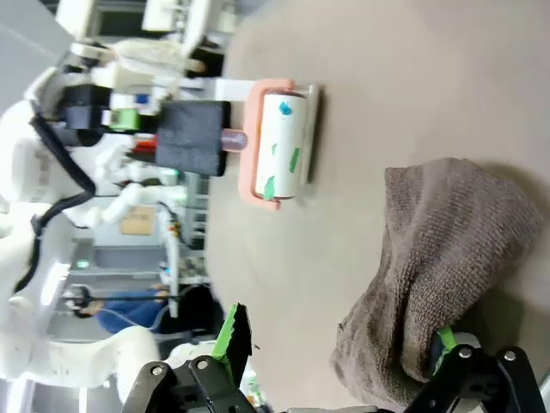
- depth of the cloth seen at 438,275: 11.3 cm
- farther from lens, the spot at 105,276 or the spot at 444,401: The spot at 105,276
- sensor-to-spot at 77,100 distance: 32.6 cm
